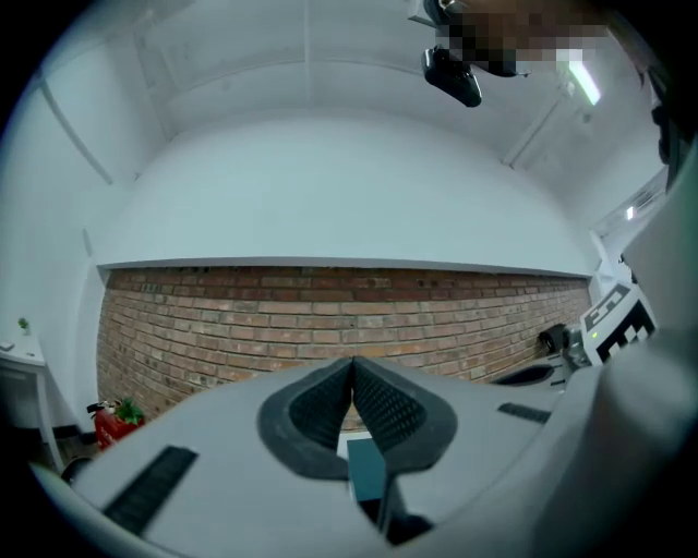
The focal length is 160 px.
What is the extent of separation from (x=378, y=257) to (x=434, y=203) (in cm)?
47.3

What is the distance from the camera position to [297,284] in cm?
69.1

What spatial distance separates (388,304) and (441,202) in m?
0.612

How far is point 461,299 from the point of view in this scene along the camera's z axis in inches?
29.27

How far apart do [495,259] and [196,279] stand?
1522 millimetres

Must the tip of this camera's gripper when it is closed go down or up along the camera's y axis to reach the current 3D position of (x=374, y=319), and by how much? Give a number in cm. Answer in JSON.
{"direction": "down", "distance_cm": 12.2}

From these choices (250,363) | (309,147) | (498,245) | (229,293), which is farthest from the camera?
(309,147)

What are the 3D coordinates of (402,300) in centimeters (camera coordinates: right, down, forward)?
(23.5, 10.0, 71.3)

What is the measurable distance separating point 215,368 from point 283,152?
1.179 meters

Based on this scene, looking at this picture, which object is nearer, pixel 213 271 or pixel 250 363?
pixel 250 363

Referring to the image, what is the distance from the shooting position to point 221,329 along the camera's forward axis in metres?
0.588

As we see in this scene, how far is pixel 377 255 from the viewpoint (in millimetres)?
615

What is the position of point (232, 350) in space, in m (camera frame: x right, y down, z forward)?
(-0.487, 0.301, 0.566)

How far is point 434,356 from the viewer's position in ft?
2.082

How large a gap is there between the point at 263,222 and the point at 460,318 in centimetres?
100.1

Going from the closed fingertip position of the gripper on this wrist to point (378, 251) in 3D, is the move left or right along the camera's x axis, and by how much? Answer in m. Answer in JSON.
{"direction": "right", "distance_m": 0.102}

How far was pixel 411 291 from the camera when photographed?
2.397 ft

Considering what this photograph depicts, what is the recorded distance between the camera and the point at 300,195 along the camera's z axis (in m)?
0.681

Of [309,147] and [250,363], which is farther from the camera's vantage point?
[309,147]

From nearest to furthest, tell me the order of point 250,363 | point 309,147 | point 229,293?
1. point 250,363
2. point 229,293
3. point 309,147

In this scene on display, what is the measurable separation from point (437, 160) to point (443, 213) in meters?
0.540

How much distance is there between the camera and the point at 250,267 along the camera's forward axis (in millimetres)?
696

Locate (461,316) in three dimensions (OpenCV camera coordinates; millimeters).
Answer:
(549, 191, 712)

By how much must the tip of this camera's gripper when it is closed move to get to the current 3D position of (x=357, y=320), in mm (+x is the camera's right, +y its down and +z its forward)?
(20, 124, 554)

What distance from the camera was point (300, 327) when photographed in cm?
63.2

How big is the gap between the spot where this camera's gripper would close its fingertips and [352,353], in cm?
56.3
